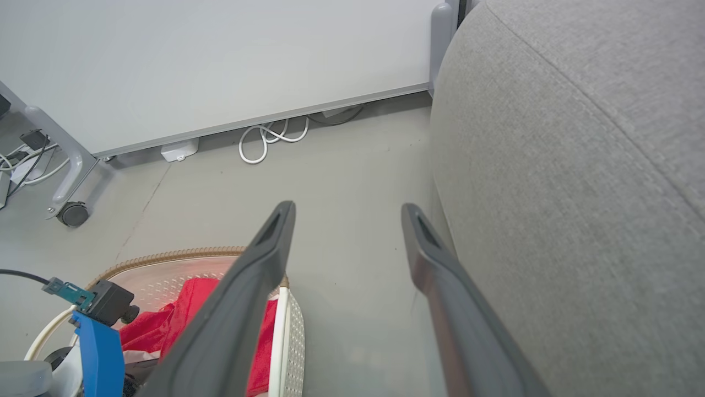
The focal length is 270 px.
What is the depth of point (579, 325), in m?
0.125
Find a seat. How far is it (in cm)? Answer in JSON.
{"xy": [578, 166], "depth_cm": 13.6}
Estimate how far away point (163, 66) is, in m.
0.560
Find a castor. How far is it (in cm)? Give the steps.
Pixel: (72, 214)
Edge pixels: (63, 224), (84, 203)
Apparent size = √((84 − 63)² + (224 − 203)²) = 30 px
Real size ≈ 6.7 cm
Depth = focal length × real size ÷ apparent size = 270 × 6.7 ÷ 30 = 60.3 cm
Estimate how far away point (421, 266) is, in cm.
8.0
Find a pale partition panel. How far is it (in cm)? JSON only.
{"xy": [220, 66], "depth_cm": 57.1}
